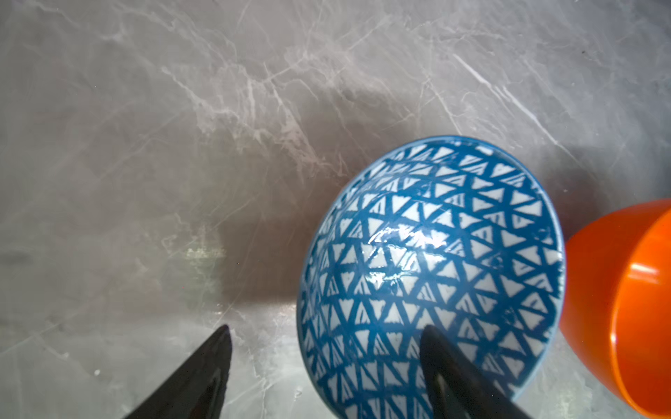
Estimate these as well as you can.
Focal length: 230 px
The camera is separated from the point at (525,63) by 6.2 inches.
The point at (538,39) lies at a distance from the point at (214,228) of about 9.3 inches.
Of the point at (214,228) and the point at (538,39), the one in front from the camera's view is the point at (214,228).
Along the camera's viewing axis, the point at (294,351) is 5.4 inches out.
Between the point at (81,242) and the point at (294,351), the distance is 4.7 inches.
